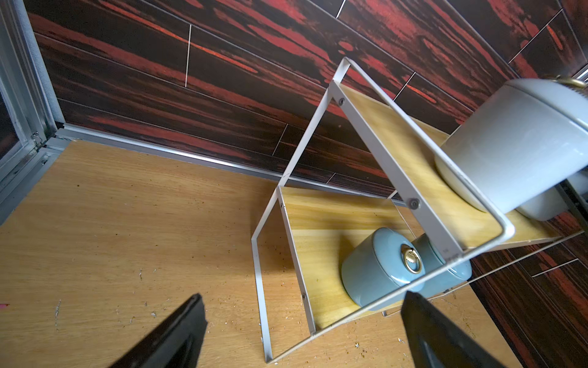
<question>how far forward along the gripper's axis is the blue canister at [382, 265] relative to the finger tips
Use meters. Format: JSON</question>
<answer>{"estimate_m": 0.103}</answer>
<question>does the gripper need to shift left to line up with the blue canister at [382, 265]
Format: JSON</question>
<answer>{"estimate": false}</answer>
